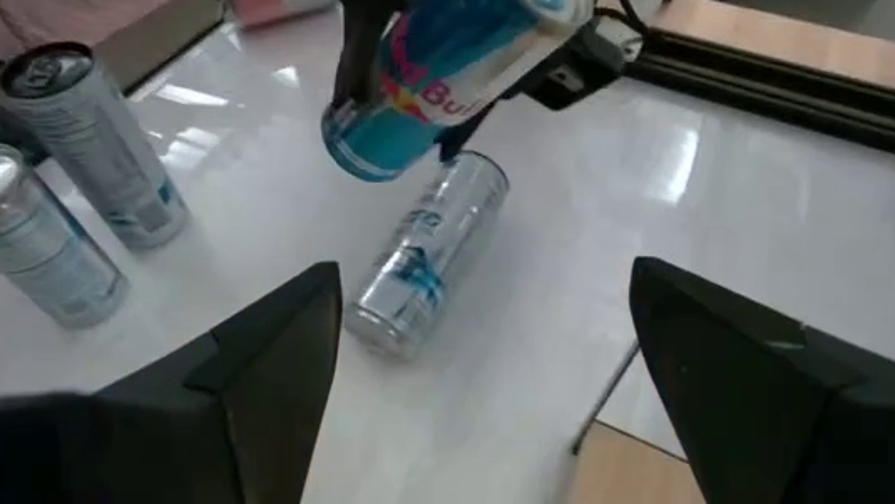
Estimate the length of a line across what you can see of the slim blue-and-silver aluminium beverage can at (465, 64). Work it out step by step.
Physical size ≈ 4.8 cm
Endpoints: (406, 12), (499, 94)
Size in pixels = √((499 − 406)² + (94 − 12)²) = 124 px
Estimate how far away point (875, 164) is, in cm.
48.7
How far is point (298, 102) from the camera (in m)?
0.553
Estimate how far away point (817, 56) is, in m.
0.579
